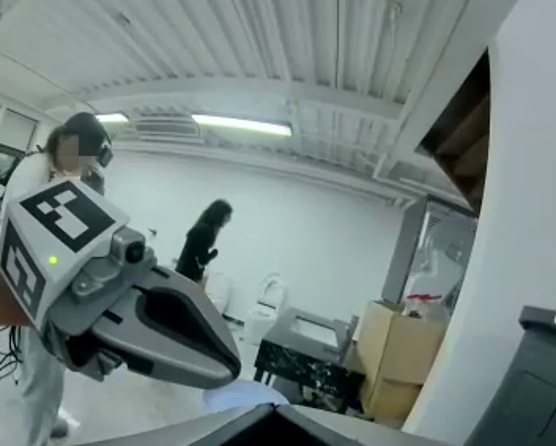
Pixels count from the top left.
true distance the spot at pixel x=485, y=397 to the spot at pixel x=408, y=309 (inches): 25.8
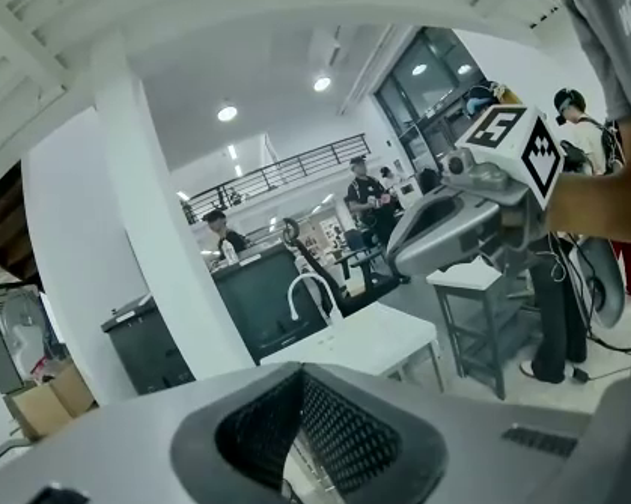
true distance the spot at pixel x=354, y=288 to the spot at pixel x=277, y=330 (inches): 26.3
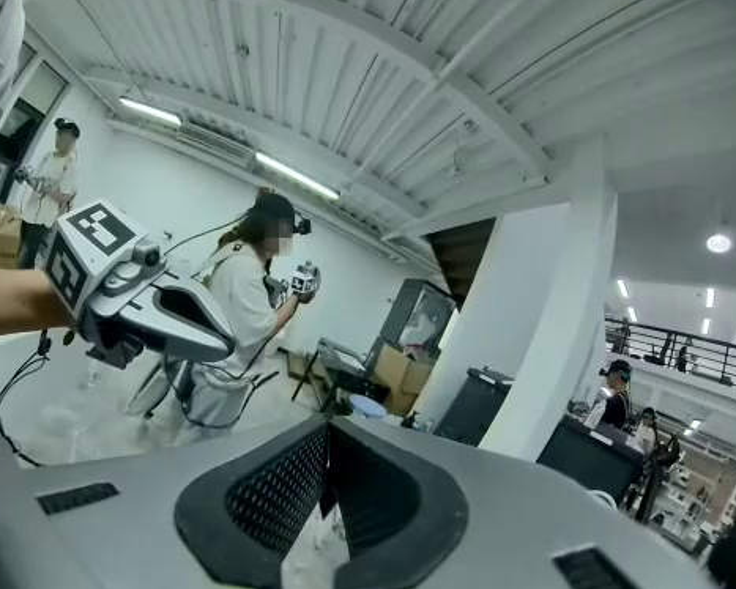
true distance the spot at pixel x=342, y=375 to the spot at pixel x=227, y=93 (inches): 126.6
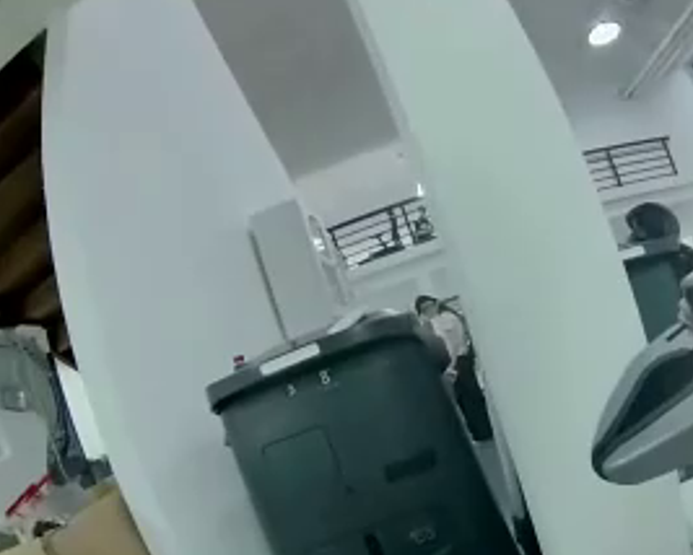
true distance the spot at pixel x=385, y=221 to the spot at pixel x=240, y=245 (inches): 178.2
